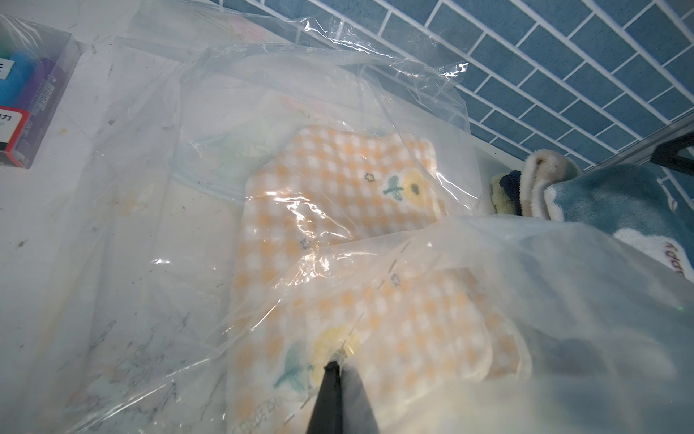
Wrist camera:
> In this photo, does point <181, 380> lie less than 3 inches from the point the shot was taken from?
No
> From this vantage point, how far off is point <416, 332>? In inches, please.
8.0 inches
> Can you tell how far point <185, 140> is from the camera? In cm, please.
23.9 centimeters
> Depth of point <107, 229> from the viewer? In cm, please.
18.7 centimeters
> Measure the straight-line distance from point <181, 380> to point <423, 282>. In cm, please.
20.2 centimeters
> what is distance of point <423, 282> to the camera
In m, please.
0.226 meters
